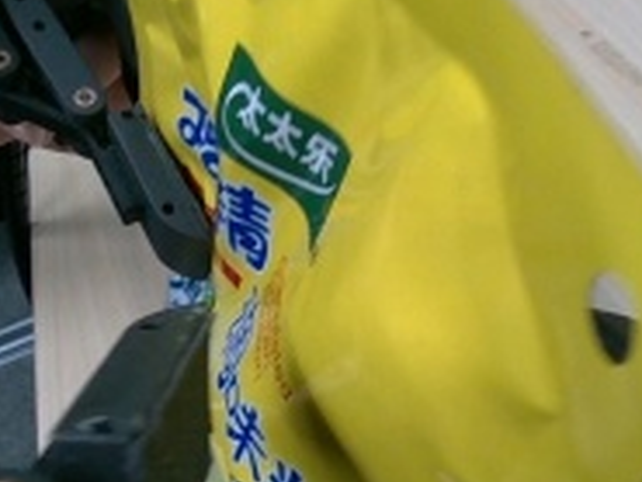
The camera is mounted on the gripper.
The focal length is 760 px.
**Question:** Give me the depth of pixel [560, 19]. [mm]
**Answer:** 378 millimetres.

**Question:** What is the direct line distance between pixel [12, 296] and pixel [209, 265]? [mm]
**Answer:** 1272 millimetres.

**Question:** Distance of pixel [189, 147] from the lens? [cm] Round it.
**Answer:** 18 centimetres.

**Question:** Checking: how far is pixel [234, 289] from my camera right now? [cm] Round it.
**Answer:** 15 centimetres.

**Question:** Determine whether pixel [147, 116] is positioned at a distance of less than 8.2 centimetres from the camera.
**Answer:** Nope.

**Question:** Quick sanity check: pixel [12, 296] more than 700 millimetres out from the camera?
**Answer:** Yep.

